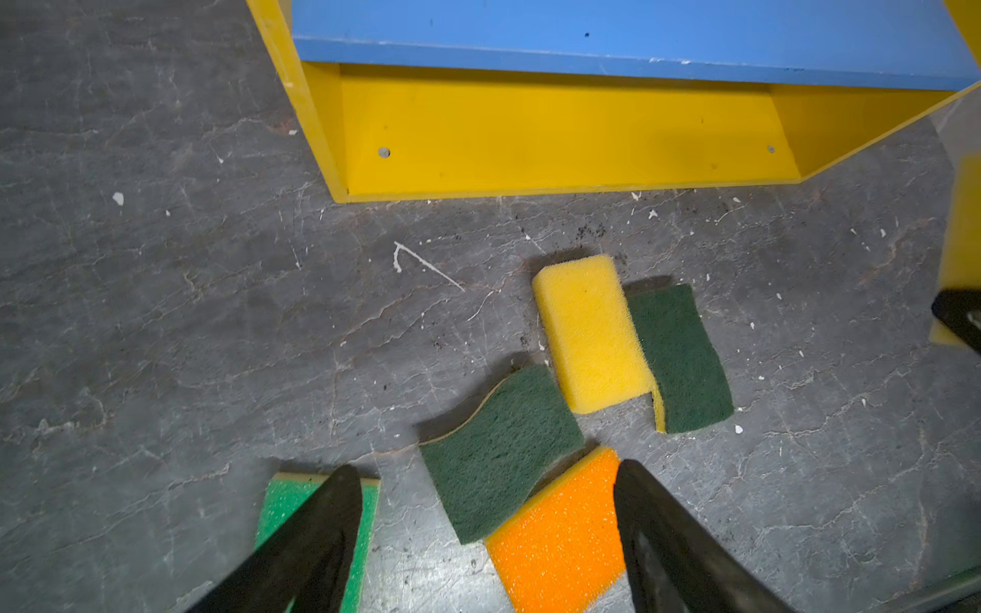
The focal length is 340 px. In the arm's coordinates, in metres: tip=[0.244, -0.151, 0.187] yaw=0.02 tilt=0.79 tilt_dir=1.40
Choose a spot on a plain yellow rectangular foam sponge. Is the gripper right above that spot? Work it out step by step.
Plain yellow rectangular foam sponge: at (601, 364)
Going straight down, the gripper lands at: (444, 441)
Gap right in the picture ≈ 0.121 m
Gap up in the picture ≈ 0.050 m
Picture right, in the arm's axes = (cos(yaw), sin(yaw)) = (cos(0.02), sin(0.02)) = (1.000, 0.020)
Picture up, in the arm's axes = (-sin(yaw), cos(yaw)) = (-0.020, 1.000)
Move = gap right × picture right + gap up × picture up = 0.121 × (1.000, 0.020) + 0.050 × (-0.020, 1.000) = (0.120, 0.052) m
New position = tip + move = (0.244, -0.151) + (0.120, 0.052) = (0.364, -0.099) m
Length of the move = √(0.120² + 0.052²) = 0.131 m
Lined up (within 0.02 m)? 0.131 ≥ 0.02, so no
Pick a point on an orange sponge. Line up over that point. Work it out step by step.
Orange sponge: at (557, 552)
Going straight down, the gripper lands at: (444, 441)
Gap right in the picture ≈ 0.081 m
Gap up in the picture ≈ -0.070 m
Picture right, in the arm's axes = (cos(yaw), sin(yaw)) = (cos(0.02), sin(0.02)) = (1.000, 0.020)
Picture up, in the arm's axes = (-sin(yaw), cos(yaw)) = (-0.020, 1.000)
Move = gap right × picture right + gap up × picture up = 0.081 × (1.000, 0.020) + (-0.070) × (-0.020, 1.000) = (0.082, -0.068) m
New position = tip + move = (0.244, -0.151) + (0.082, -0.068) = (0.326, -0.219) m
Length of the move = √(0.082² + (-0.068)²) = 0.107 m
Already lined up (within 0.02 m)? 0.107 ≥ 0.02, so no
